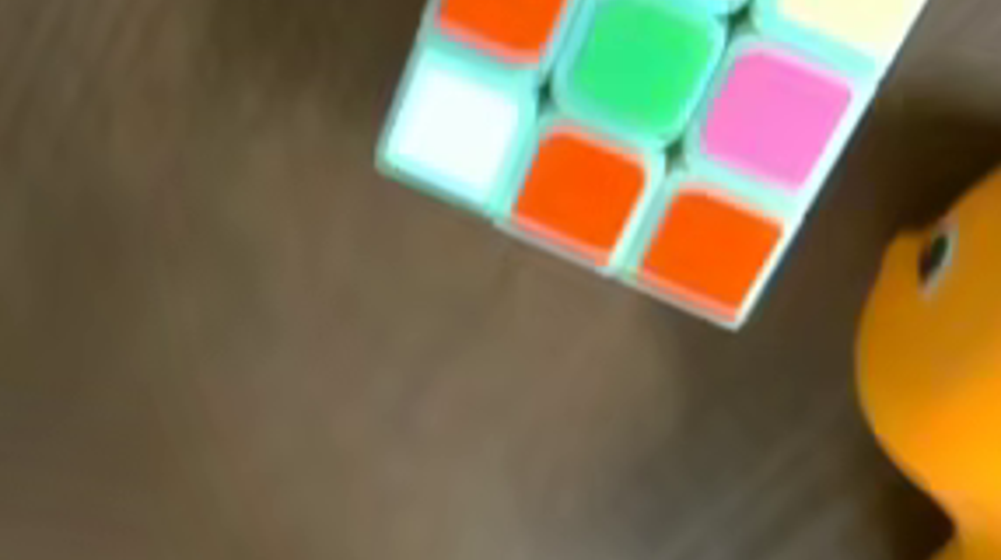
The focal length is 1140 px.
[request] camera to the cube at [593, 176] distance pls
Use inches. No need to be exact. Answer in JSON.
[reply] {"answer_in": 6}
